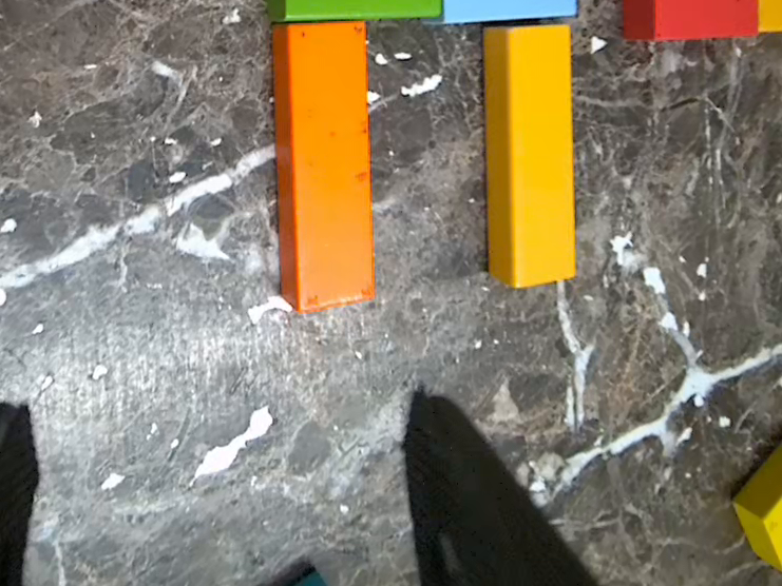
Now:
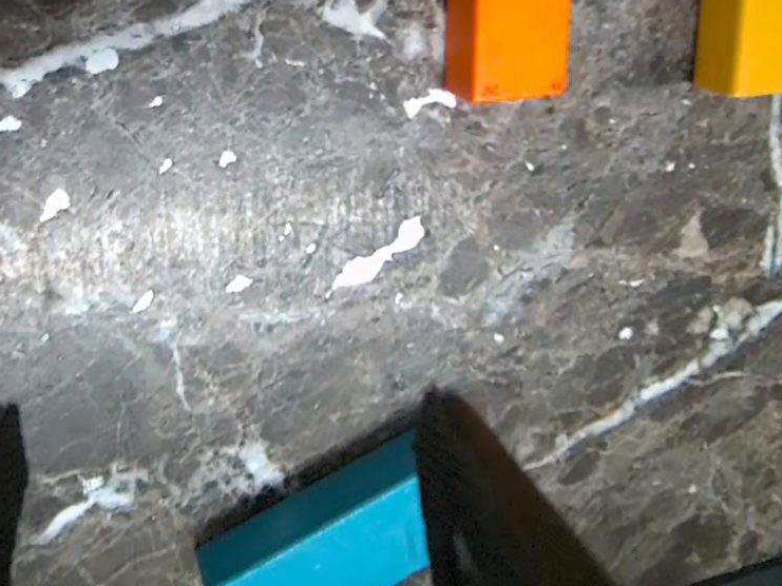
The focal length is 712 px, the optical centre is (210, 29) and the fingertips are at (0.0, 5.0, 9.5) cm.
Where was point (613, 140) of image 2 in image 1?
[427, 326]
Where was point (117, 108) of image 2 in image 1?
[5, 337]
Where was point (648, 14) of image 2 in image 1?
[446, 220]
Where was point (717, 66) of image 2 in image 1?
[501, 262]
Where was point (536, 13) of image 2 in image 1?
[343, 235]
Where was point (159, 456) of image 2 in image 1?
out of view
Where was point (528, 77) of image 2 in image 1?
[341, 288]
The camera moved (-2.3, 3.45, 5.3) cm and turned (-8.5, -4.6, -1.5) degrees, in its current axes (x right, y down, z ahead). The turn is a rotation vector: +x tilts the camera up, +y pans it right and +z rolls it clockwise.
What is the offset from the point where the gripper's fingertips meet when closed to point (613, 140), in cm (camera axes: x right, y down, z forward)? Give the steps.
Match in image 1: (427, 326)
Lens distortion: small
With the camera's turn undone = (427, 326) rotated by (8.5, 4.6, 1.5) degrees = (472, 221)
Disparity in x = 472 - 613 = -141 px
Pixels from centre = 472 - 210 = 262 px
Depth = (focal length · move right - pixels from centre · move ahead) / disparity = (712 · (-2.3) - 262 · 5.3) / (-141) = (-1637.6 - 1388.6) / (-141) = -3026.2 / (-141) = 21.5 cm
Right of the camera ≈ 12.2 cm
Down from the camera ≈ 3.2 cm
Offset = (right, down, depth) - fingertips = (12.2, 3.2, 21.5) - (0.0, 5.0, 9.5) = (12.2, -1.8, 12.0) cm
Between the fingers? no
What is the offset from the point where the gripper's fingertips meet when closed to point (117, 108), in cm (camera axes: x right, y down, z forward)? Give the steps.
Match in image 1: (5, 337)
Lens distortion: small, but non-square pixels can throw off triangulation
Depth by eye ≈ 17.8 cm
Right of the camera = (x - centre x) · depth / focal length = (117 - 210) · 17.8 / 712 = -2.3 cm
Down from the camera = (y - centre y) · depth / focal length = (108 - 29) · 17.8 / 712 = 2.0 cm
Offset = (right, down, depth) - fingertips = (-2.3, 2.0, 17.8) - (0.0, 5.0, 9.5) = (-2.3, -3.0, 8.3) cm
Between the fingers? no
